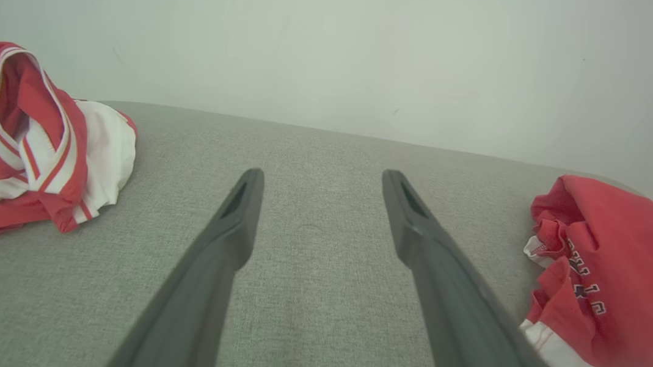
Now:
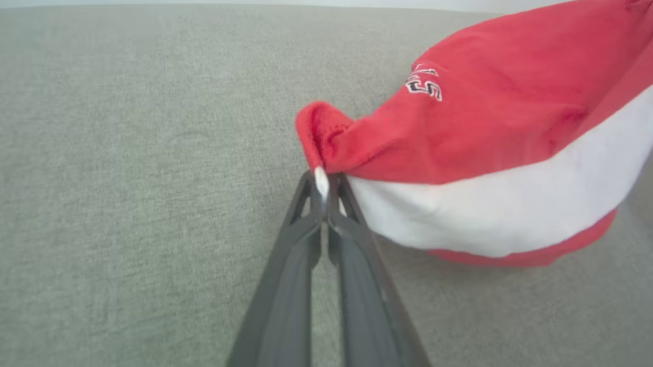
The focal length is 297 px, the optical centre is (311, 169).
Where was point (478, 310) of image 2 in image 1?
out of view
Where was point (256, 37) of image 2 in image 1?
[358, 164]
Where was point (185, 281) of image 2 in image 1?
[299, 322]
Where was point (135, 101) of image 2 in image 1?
[279, 196]
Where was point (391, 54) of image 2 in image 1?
[458, 195]
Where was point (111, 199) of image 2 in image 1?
[261, 257]
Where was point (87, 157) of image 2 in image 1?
hidden
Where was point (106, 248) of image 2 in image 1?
[256, 286]
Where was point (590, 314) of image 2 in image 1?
out of view
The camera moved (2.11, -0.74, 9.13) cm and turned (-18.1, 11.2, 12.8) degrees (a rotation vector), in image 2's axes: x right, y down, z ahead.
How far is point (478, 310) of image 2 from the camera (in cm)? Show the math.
Match in image 1: out of view, so can't triangulate
Estimated depth ≈ 14.3 cm
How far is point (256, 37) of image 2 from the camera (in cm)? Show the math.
Match in image 1: (358, 164)
Lens distortion: small
Without the rotation = (358, 164) rotated by (18.1, -11.2, -12.8) degrees = (287, 63)
Shift in x = 287 - 256 = 31 px
Pixels from centre = 287 - 311 = -24 px
Depth = (focal length · move right - pixels from centre · move ahead) / shift = (297 · 2.11 - (-24) · 9.13) / 31 = (626.67 - (-219.12)) / 31 = 845.79 / 31 = 27.3 cm
